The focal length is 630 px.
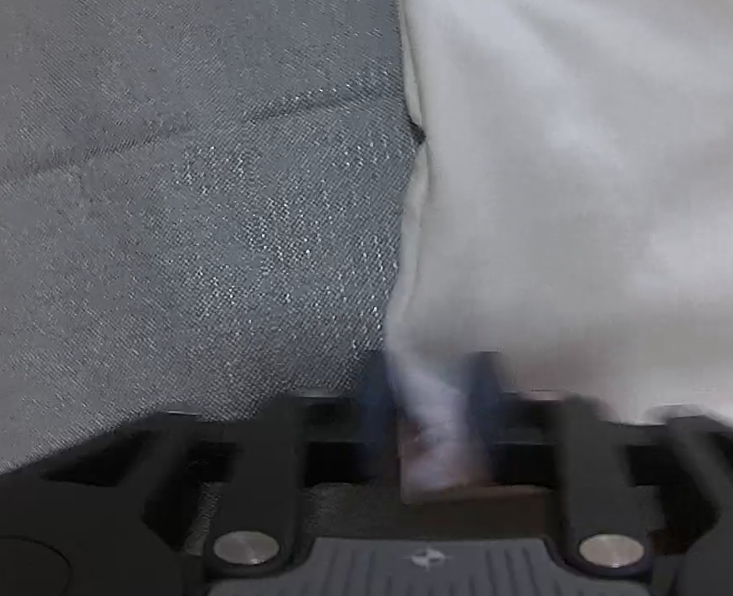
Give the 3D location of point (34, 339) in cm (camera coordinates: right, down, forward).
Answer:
(-11.0, 1.7, 18.6)

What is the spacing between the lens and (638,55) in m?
0.167

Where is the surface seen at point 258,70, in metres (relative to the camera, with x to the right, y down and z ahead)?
(-0.036, -0.072, 0.190)

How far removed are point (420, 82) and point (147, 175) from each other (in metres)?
0.090

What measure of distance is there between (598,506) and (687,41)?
0.529 feet

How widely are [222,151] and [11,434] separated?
0.395 feet

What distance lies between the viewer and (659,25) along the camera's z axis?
0.167m

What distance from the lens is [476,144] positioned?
166mm

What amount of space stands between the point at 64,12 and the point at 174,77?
0.190 ft

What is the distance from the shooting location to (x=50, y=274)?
0.615 ft

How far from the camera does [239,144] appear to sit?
18.8 centimetres

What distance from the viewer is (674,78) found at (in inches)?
6.52

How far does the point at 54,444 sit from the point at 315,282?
4.06 inches

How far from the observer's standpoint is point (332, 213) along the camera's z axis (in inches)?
7.26

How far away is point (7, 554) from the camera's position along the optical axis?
5.8 centimetres

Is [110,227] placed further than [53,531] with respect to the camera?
Yes

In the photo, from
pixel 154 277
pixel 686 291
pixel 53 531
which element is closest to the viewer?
pixel 53 531

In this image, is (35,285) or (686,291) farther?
(35,285)

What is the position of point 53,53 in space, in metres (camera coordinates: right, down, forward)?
(-0.116, -0.083, 0.193)

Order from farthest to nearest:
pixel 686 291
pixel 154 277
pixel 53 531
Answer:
pixel 154 277, pixel 686 291, pixel 53 531

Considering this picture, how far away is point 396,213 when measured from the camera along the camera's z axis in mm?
184

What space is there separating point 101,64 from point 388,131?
10.4 centimetres

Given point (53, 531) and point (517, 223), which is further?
point (517, 223)
